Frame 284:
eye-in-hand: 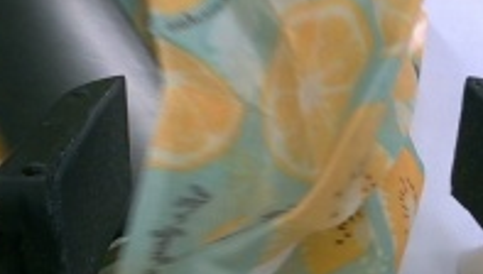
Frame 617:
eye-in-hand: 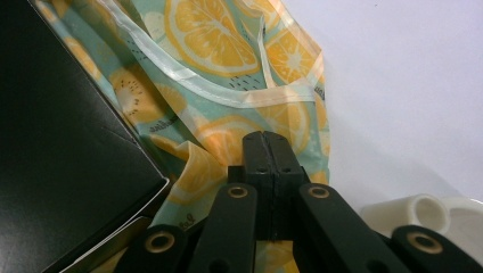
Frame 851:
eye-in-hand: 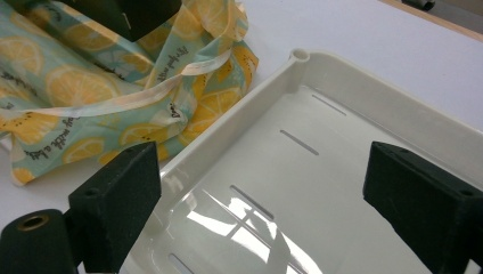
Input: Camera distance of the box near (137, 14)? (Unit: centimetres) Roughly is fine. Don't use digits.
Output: Eighteen centimetres.
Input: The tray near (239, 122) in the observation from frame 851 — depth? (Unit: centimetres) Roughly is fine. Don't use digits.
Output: Eighteen centimetres.
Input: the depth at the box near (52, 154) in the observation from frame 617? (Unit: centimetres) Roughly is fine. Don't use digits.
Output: Eight centimetres.
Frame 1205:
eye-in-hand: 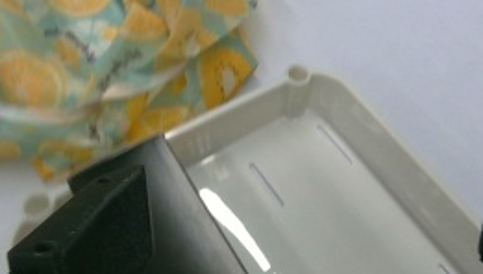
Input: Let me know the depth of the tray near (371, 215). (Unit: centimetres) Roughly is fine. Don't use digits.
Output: Twenty-four centimetres.
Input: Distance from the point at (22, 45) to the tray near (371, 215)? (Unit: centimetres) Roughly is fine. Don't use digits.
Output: Twenty-four centimetres.
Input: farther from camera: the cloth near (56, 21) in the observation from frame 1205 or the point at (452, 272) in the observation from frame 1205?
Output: The cloth near (56, 21) in the observation from frame 1205.
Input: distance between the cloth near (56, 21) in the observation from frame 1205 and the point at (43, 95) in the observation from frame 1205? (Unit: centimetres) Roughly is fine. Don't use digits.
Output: Ten centimetres.
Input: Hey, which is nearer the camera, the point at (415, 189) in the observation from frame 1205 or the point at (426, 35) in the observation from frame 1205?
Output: The point at (415, 189) in the observation from frame 1205.
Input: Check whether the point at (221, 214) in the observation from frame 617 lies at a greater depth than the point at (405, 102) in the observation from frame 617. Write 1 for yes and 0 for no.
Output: 0
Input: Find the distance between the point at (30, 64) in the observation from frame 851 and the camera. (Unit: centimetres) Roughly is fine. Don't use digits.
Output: Sixteen centimetres.
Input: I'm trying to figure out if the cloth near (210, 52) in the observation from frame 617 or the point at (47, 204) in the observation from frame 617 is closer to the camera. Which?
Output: The point at (47, 204) in the observation from frame 617.
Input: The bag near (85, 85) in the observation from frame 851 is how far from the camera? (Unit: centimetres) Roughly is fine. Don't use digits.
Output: Sixteen centimetres.
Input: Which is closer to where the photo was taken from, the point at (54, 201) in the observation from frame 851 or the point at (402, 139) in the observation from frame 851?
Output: The point at (54, 201) in the observation from frame 851.
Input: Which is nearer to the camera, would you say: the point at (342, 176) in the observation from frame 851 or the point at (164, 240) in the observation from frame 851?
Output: The point at (164, 240) in the observation from frame 851.
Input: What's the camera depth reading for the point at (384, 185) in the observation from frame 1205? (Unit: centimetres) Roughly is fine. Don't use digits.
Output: Twenty-five centimetres.
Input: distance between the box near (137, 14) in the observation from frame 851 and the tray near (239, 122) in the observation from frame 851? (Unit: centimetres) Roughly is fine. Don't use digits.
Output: Eleven centimetres.
